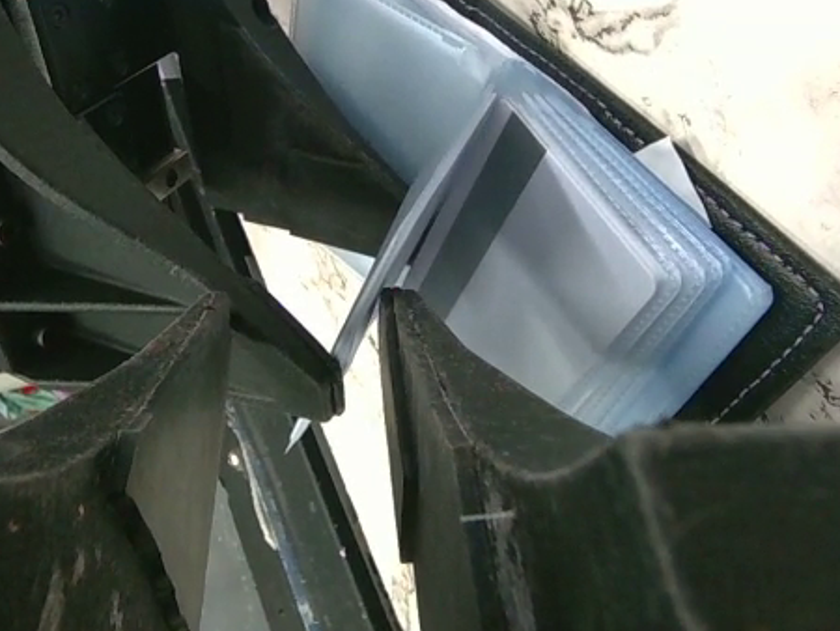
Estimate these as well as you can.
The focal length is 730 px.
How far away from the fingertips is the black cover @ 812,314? 89 millimetres
